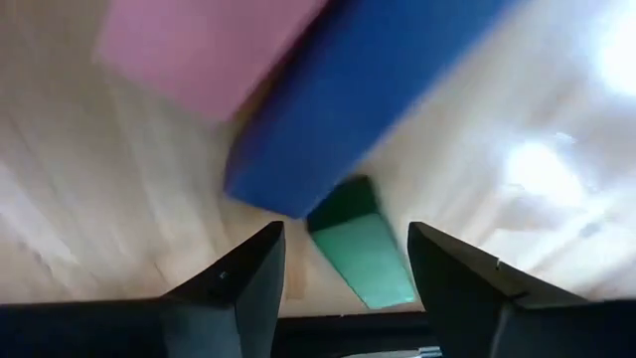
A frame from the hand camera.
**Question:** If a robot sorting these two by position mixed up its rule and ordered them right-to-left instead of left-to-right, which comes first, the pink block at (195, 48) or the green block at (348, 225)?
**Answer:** The green block

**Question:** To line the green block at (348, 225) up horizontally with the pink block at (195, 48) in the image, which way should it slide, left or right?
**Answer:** Left

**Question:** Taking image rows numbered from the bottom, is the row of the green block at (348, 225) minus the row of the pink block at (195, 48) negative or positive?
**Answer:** Negative

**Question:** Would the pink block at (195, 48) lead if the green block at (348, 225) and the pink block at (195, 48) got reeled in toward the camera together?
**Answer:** Yes

